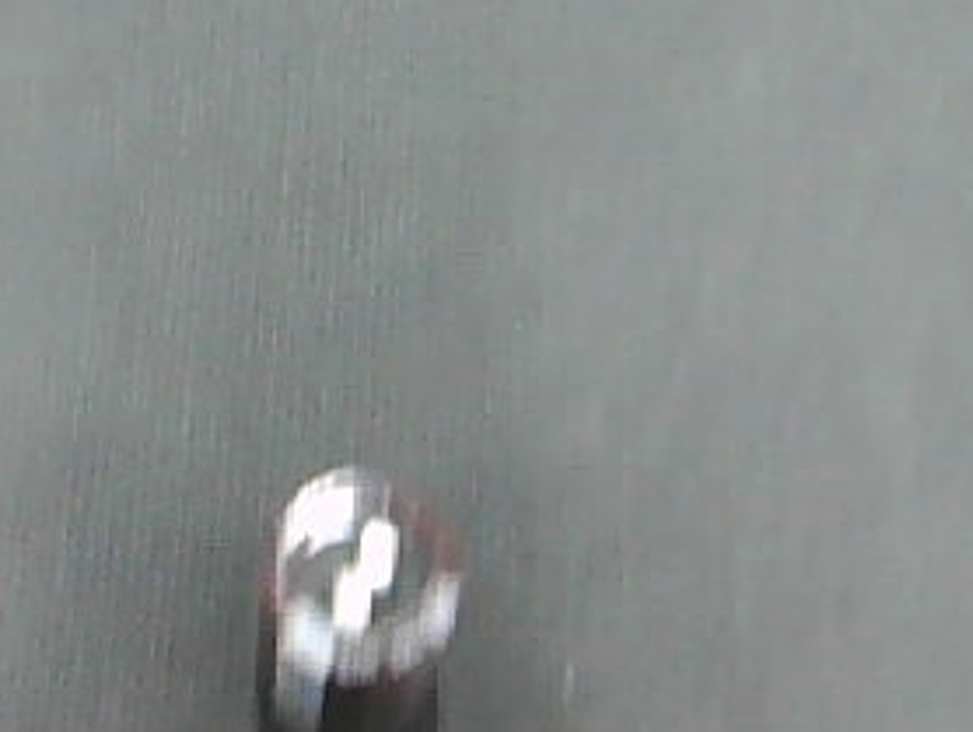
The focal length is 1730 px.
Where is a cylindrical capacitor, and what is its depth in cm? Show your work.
Pixel: (369, 569)
Endpoints: (267, 594), (454, 625)
Apparent size = √((454 - 267)² + (625 - 594)²) = 190 px
Real size ≈ 2.9 cm
Distance = focal length · real size / apparent size = 1730 · 2.9 / 190 = 26.4 cm
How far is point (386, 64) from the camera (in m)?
0.339
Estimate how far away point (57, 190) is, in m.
0.325
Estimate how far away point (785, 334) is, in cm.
32.4
